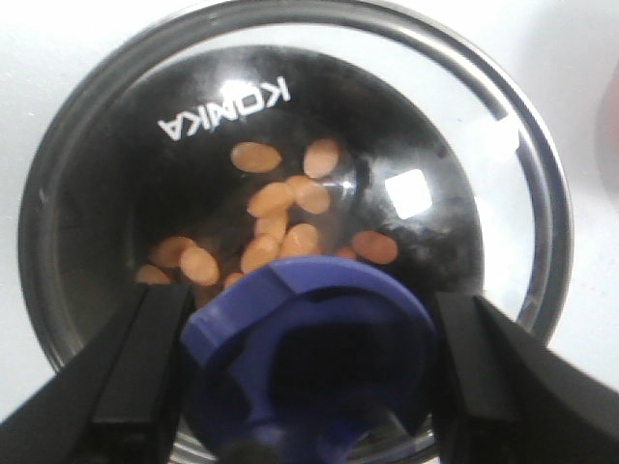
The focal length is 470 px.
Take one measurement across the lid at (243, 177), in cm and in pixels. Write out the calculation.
Real size ≈ 17.9 cm
Endpoints: (25, 190), (556, 160)
Apparent size = √((556 - 25)² + (190 - 160)²) = 532 px
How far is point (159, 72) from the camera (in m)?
0.207
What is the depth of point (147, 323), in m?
0.093
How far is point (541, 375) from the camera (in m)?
0.078
